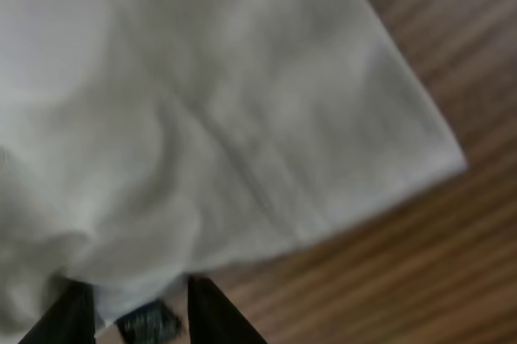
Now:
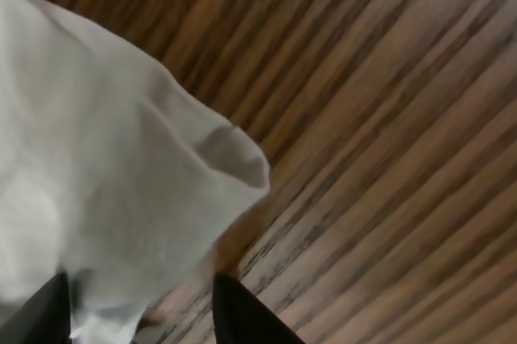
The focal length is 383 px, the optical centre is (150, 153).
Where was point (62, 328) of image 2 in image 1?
on the gripper
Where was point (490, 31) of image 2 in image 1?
out of view
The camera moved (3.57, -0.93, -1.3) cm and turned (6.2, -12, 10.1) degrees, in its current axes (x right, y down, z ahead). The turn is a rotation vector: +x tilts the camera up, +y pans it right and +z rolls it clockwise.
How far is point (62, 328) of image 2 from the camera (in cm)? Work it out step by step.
Same point in image 1: it moves with the camera, so can't triangulate
Depth by eye: about 8.4 cm
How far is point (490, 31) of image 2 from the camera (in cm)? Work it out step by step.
Same point in image 1: out of view, so can't triangulate
Depth by eye: about 6.5 cm
